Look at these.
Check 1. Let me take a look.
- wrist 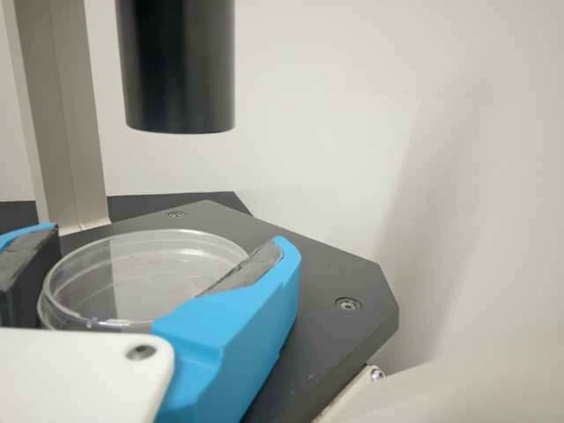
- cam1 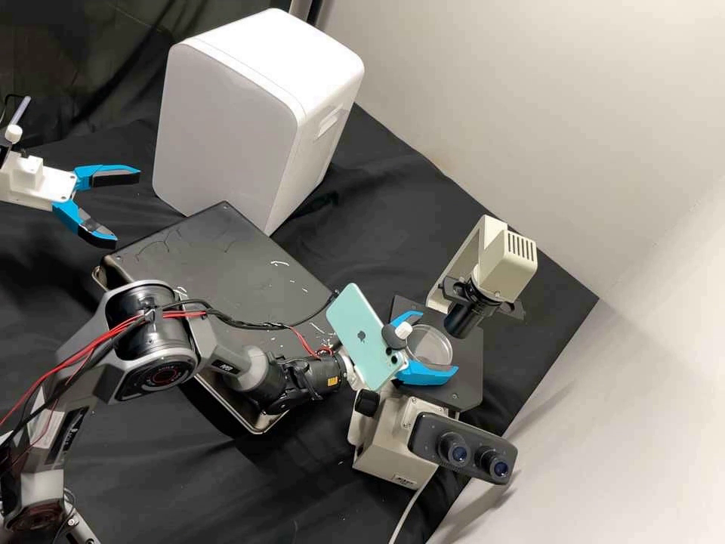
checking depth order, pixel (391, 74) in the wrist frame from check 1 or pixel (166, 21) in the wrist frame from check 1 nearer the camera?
pixel (166, 21) in the wrist frame from check 1
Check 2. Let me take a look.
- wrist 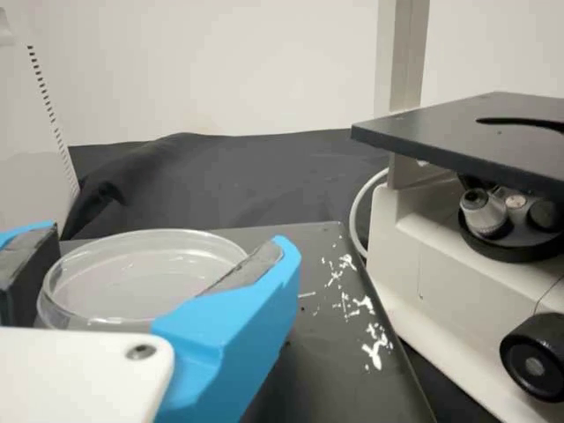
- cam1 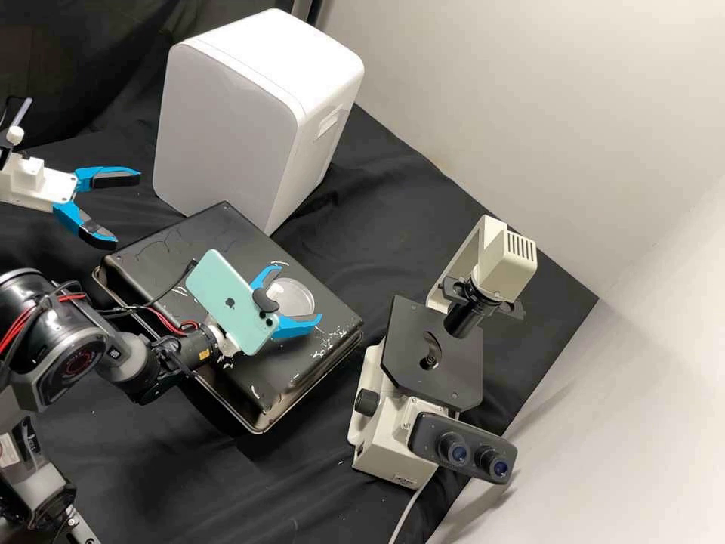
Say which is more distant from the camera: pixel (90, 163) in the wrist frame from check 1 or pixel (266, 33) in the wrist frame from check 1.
pixel (266, 33) in the wrist frame from check 1
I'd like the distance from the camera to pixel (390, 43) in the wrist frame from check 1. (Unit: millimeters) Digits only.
464
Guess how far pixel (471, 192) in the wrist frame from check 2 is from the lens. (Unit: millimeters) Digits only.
241
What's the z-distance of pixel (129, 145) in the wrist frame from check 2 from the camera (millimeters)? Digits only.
952
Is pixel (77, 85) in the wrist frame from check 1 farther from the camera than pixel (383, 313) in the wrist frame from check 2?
yep
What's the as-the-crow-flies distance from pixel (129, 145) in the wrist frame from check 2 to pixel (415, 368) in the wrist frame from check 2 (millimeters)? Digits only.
860
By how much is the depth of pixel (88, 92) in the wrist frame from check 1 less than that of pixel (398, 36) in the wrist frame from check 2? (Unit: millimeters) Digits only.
78
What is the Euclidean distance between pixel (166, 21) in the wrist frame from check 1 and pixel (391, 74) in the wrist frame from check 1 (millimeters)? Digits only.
386
